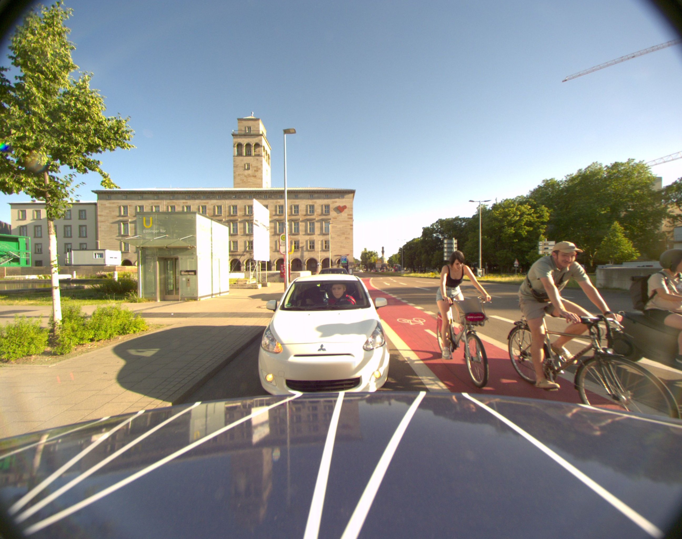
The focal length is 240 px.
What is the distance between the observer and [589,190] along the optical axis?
55.2 m

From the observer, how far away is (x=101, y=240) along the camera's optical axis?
5503 cm

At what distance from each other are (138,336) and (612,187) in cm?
8639

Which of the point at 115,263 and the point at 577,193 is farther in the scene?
the point at 577,193

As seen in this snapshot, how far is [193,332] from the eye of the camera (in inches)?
244

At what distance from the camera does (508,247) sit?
5406 cm

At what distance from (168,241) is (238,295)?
190 inches

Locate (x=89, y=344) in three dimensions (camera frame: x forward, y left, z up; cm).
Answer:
(481, 508, -146)

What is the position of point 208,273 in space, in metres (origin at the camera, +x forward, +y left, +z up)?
(12.28, 6.88, -0.09)

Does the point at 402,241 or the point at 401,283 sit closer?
the point at 401,283

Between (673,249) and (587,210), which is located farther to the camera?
(587,210)

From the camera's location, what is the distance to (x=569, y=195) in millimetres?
57370

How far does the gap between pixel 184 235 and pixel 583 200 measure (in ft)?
256

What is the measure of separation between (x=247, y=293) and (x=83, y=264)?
165 feet

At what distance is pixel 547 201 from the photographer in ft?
197

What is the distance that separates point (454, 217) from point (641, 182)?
3665cm

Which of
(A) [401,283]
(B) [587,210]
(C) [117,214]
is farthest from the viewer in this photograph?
(C) [117,214]

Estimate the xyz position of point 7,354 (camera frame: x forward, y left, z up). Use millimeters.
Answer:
(3837, 5371, -1317)

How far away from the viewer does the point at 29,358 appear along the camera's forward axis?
402cm

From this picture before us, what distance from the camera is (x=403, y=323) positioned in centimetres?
727

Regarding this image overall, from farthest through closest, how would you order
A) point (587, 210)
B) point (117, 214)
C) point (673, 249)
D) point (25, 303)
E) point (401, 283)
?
point (117, 214), point (587, 210), point (673, 249), point (401, 283), point (25, 303)

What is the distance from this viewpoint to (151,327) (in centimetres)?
674

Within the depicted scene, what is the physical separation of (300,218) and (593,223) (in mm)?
63650
